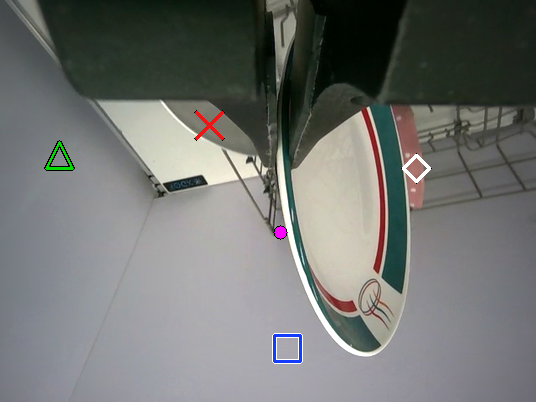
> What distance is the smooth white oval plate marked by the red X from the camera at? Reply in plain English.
It's about 37.4 cm away.
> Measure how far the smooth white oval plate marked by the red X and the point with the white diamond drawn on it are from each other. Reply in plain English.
That's roughly 26.6 cm.
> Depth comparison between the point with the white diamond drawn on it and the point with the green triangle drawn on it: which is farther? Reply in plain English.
That would be the point with the green triangle drawn on it.
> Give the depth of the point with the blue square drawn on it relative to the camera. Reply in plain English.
The depth is 48.0 cm.
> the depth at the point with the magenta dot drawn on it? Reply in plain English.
The camera is 63.2 cm from the point with the magenta dot drawn on it.
